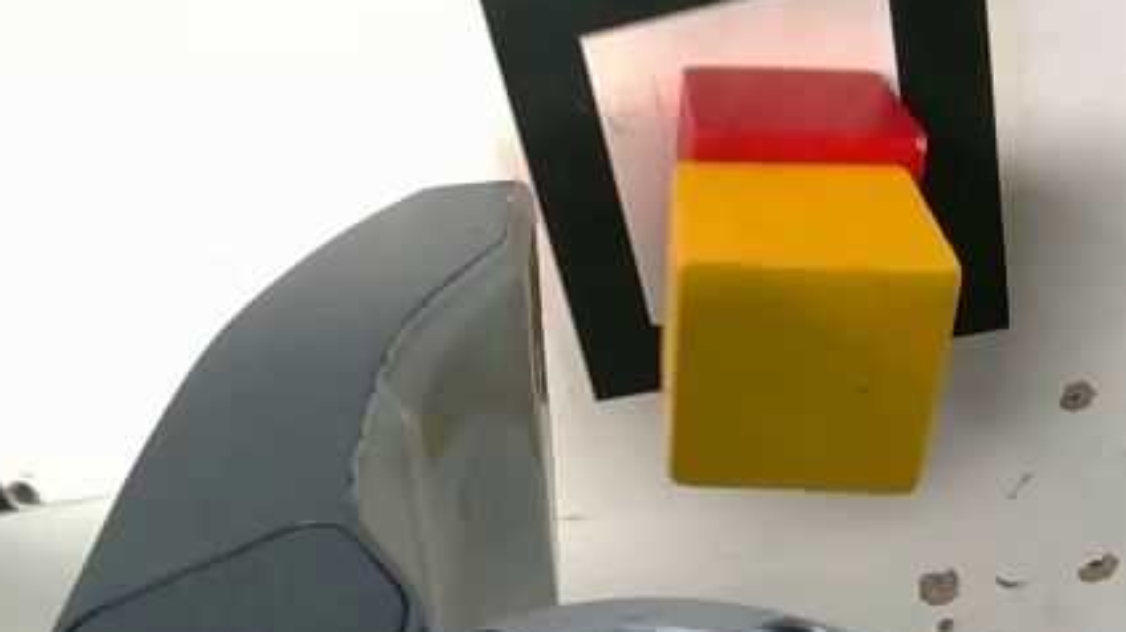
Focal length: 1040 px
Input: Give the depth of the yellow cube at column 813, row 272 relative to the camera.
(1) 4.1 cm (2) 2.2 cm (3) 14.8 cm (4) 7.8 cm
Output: 3
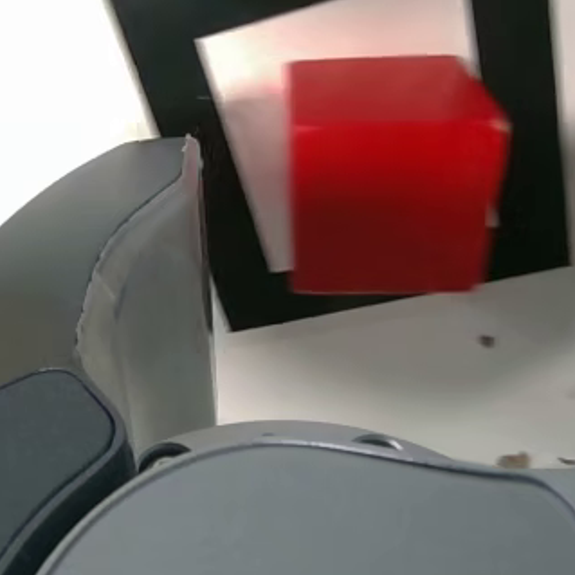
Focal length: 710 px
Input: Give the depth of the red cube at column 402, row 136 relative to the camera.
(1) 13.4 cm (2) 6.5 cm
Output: 1
